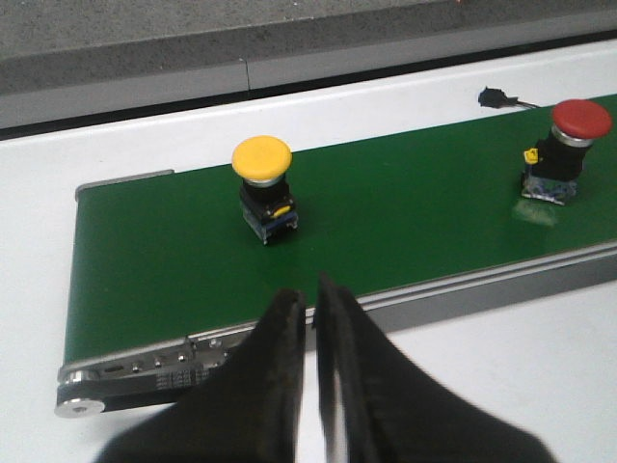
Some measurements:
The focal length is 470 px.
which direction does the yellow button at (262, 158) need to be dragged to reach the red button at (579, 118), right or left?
Right.
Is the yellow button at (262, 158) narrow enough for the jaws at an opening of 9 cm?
Yes.
